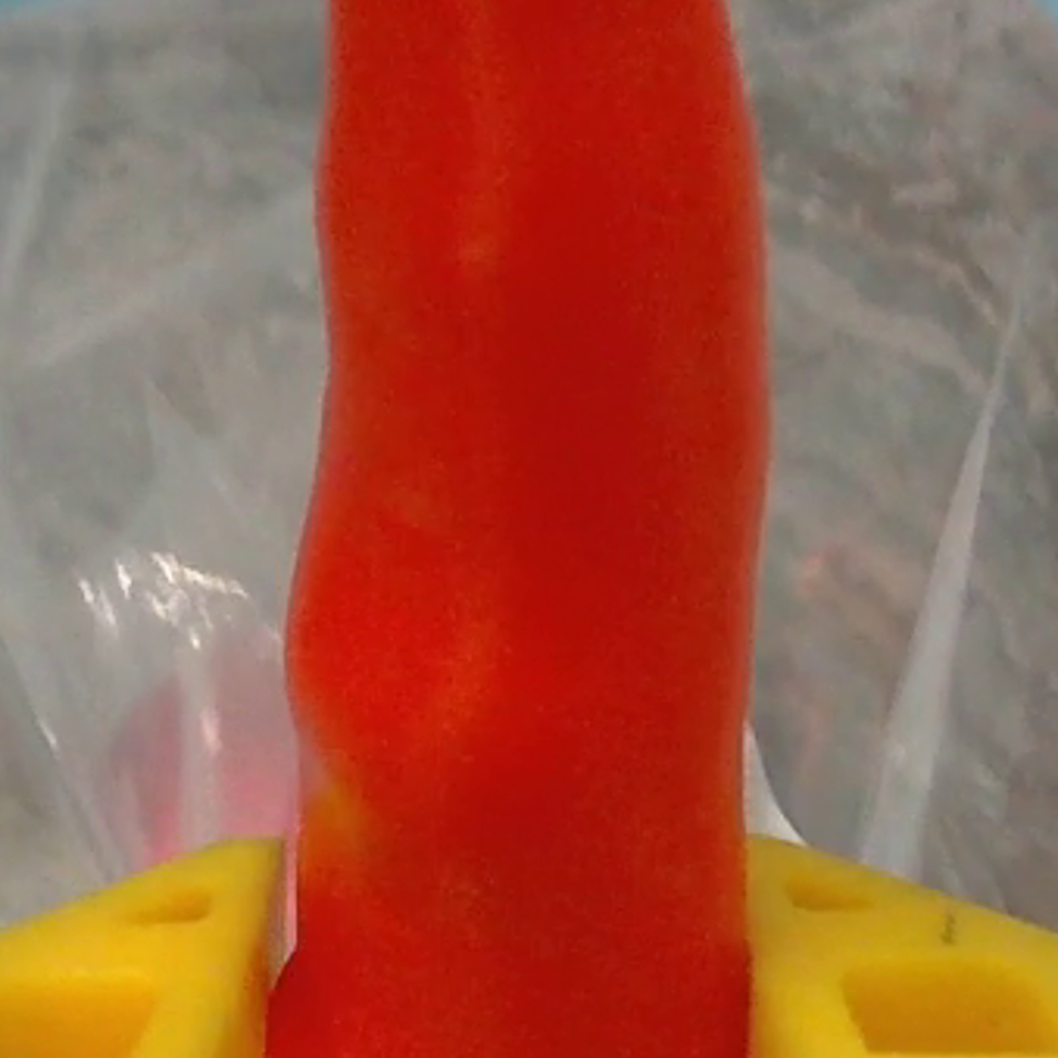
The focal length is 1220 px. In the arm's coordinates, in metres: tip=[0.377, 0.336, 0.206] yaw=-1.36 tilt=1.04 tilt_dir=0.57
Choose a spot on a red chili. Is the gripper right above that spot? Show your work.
Red chili: at (513, 1003)
Spot straight below the gripper: (498, 902)
Error right in the image ≈ 0.013 m
Error up in the image ≈ -0.009 m
Image right, in the arm's axes = (cos(yaw), sin(yaw)) = (cos(-1.36), sin(-1.36)) = (0.209, -0.978)
Image up, in the arm's axes = (-sin(yaw), cos(yaw)) = (0.978, 0.209)
Move = error right × image right + error up × image up = 0.013 × (0.209, -0.978) + (-0.009) × (0.978, 0.209) = (-0.006, -0.015) m
New position = tip + move = (0.377, 0.336) + (-0.006, -0.015) = (0.371, 0.321) m
Distance to move = √((-0.006)² + (-0.015)²) = 0.016 m
Lined up (within 0.02 m)? 0.016 < 0.02, so yes
